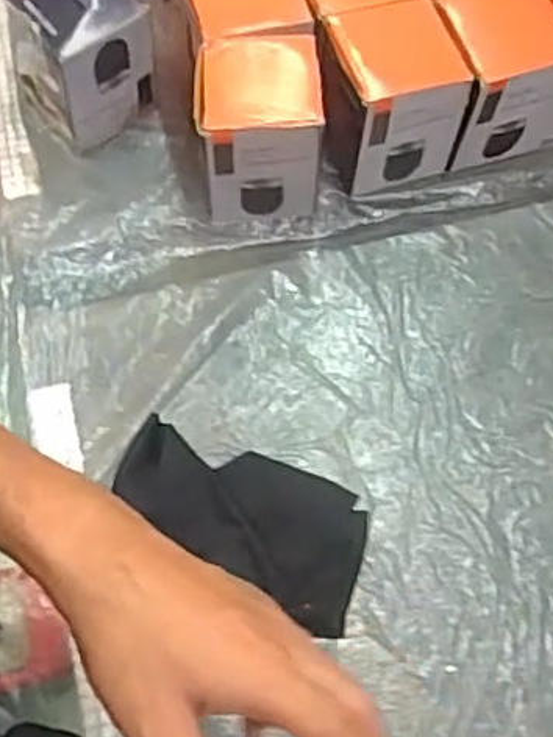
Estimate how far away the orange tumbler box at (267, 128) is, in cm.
73.6
